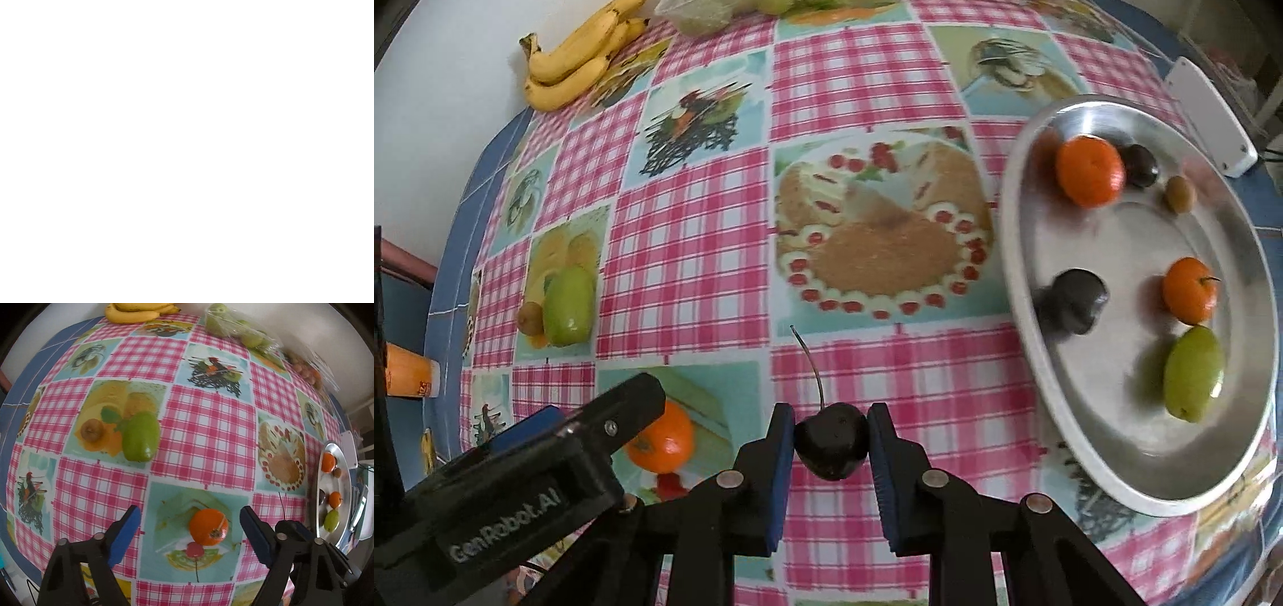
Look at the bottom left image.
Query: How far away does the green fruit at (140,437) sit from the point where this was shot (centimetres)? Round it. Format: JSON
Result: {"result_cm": 12}
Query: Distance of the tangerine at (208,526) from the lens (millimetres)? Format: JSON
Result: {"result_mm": 114}
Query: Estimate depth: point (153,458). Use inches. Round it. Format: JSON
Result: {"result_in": 6}
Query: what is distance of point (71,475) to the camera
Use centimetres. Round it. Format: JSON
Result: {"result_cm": 13}
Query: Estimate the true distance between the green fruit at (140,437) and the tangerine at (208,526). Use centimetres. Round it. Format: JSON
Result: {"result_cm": 10}
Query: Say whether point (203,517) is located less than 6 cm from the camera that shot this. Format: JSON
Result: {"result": false}
